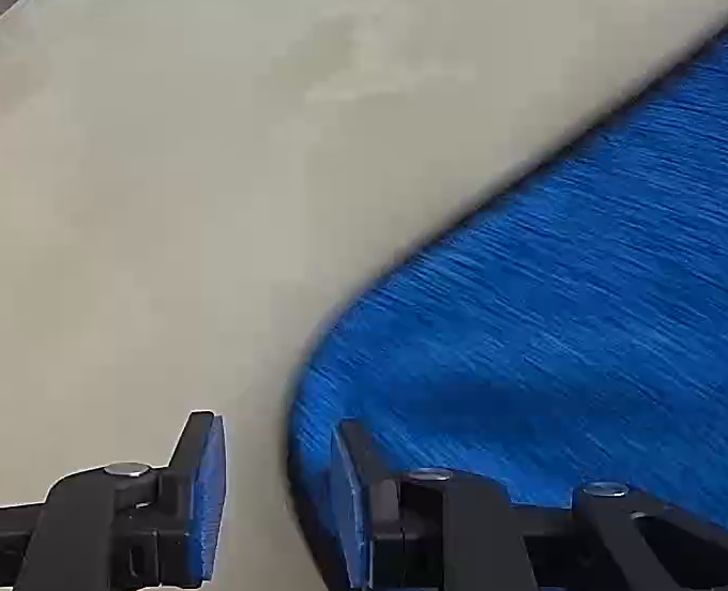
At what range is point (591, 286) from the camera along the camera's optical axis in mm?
167

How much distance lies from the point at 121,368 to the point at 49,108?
168mm

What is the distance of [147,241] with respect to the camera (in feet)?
0.832

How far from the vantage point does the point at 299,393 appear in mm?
189

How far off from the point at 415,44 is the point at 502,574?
0.198 meters

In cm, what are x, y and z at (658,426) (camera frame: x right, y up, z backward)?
(5.7, -2.5, -14.5)

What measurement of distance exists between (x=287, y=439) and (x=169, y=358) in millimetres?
51

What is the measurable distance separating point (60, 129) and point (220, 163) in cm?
10.8

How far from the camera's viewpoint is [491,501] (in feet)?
0.321

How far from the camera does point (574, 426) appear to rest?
0.154 metres

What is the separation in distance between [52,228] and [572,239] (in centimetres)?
19.6

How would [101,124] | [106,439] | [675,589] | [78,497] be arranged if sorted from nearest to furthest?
[675,589] < [78,497] < [106,439] < [101,124]

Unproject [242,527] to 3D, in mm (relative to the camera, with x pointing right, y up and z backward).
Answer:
(-28, -55, -183)

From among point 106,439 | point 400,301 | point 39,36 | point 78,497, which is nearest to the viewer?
point 78,497

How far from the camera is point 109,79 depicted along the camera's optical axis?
1.059 ft

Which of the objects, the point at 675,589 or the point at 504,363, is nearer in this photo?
the point at 675,589

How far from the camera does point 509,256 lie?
7.14 inches

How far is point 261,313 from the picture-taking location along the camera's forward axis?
0.706 ft

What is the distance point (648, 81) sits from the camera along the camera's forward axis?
195 mm

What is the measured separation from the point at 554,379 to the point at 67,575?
4.35 inches

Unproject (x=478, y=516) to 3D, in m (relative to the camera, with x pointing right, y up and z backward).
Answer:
(0.014, -0.026, -0.093)

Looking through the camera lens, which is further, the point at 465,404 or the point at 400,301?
the point at 400,301

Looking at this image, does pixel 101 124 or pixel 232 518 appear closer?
pixel 232 518
